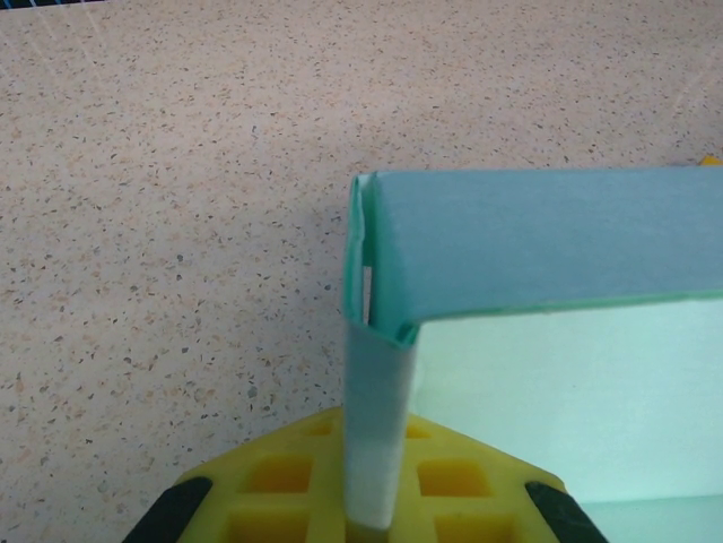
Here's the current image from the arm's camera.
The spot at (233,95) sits 30.0cm from the camera.
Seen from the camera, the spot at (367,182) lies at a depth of 7.0cm.
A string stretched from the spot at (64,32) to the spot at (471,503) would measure 42.0cm.
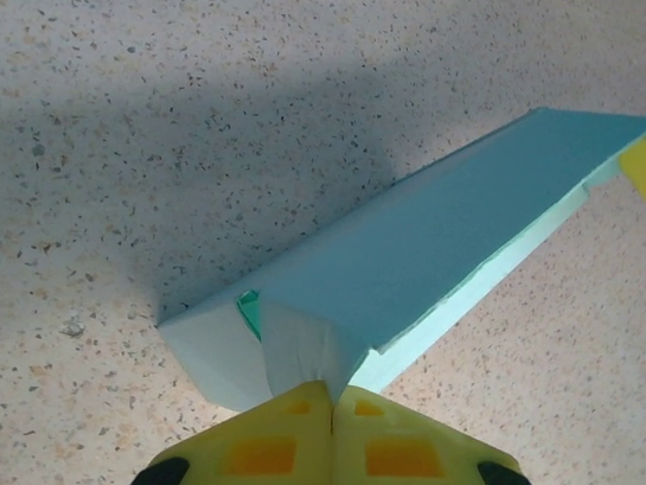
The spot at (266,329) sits 11.4cm from the camera.
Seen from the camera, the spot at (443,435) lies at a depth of 6.9cm.
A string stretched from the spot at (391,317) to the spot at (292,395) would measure 2.6cm.
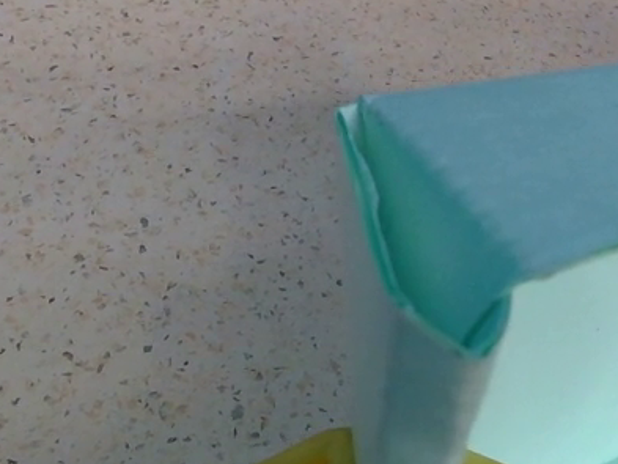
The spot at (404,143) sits 6.4cm from the camera.
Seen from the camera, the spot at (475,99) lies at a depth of 7.1cm.
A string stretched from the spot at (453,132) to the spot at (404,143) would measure 0.6cm.
